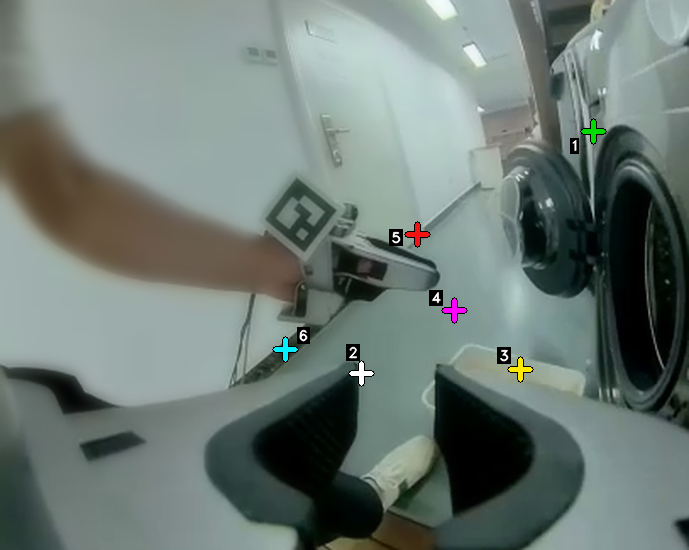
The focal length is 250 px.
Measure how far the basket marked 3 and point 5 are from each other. 1801 mm
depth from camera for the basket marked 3 Close to 604 mm.
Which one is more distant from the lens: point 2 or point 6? Point 6, by depth.
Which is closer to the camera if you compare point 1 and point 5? Point 1 is in front.
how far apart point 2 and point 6 Best guess: 438 mm.
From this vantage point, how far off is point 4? Depth: 1183 mm.
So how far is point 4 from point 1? Around 994 mm, point to point.
